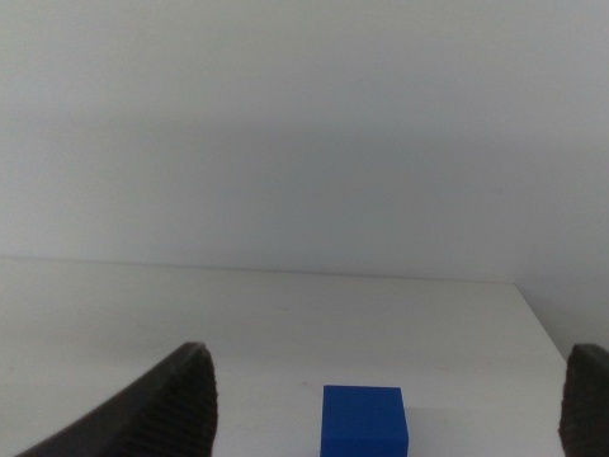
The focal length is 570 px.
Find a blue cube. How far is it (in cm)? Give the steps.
Location: (364, 429)
Endpoints: (322, 421), (405, 421)
Span in pixels = 405 − 322 = 83 px
Real span ≈ 4.9 cm
Depth = focal length × real span / span in pixels = 570 × 4.9 / 83 = 33.7 cm
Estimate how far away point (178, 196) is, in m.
0.643
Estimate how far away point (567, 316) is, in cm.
70.6
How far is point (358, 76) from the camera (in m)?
0.606
